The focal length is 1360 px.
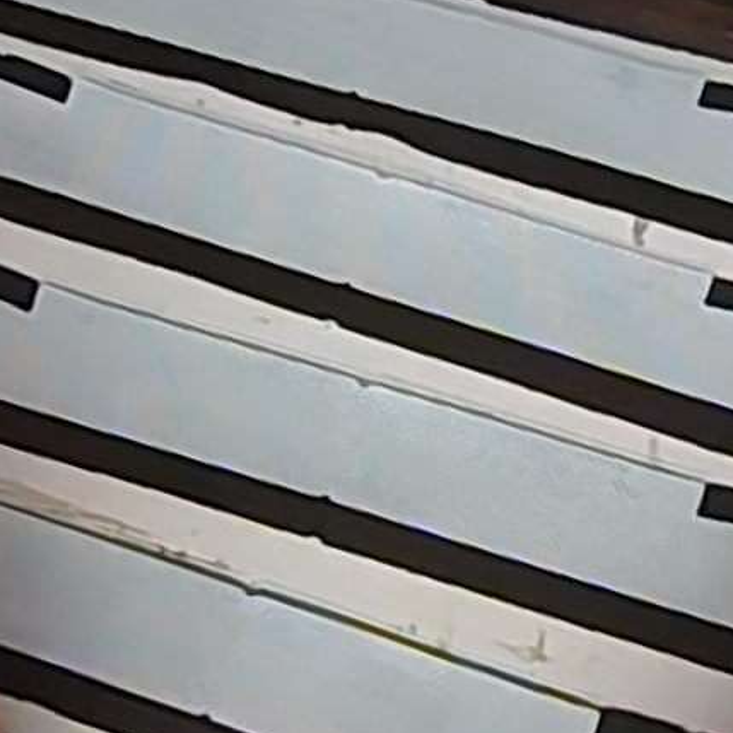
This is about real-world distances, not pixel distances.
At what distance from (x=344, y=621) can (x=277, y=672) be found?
0.017 m

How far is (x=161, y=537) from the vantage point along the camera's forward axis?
293mm

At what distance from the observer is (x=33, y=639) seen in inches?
11.35

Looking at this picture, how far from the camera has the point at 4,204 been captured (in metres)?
0.311

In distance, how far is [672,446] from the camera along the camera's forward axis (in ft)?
0.936

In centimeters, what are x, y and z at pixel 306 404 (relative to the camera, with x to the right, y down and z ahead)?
(-1.3, 0.8, 29.3)

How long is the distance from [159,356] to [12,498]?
4.3cm

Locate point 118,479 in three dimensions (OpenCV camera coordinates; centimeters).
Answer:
(-5.2, 2.4, 29.5)

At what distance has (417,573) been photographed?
28.5cm

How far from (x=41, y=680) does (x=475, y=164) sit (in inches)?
5.57

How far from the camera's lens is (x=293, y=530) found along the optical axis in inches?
11.39

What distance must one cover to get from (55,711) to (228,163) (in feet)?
0.404

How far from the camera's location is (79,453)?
297 mm

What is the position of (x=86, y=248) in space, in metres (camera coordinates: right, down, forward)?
(-0.062, -0.026, 0.306)

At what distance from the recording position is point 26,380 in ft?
1.005

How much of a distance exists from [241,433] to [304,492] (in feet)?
0.063

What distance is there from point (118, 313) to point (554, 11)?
120 millimetres

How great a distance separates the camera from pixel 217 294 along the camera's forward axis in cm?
30.3
